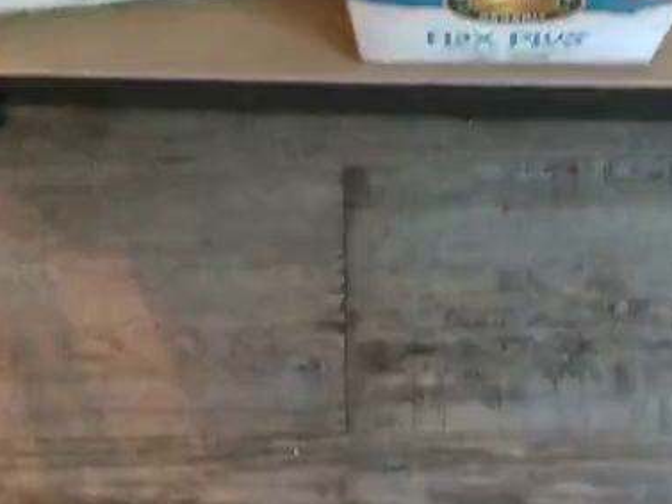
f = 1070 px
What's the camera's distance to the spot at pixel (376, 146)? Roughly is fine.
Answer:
approximately 54 centimetres
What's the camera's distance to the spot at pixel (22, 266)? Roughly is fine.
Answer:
approximately 56 centimetres
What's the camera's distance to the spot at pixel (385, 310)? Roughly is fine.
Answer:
approximately 53 centimetres
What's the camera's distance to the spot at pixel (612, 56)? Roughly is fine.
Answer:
approximately 43 centimetres
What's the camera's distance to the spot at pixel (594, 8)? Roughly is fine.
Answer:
approximately 38 centimetres
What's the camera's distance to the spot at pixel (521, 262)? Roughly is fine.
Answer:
approximately 53 centimetres
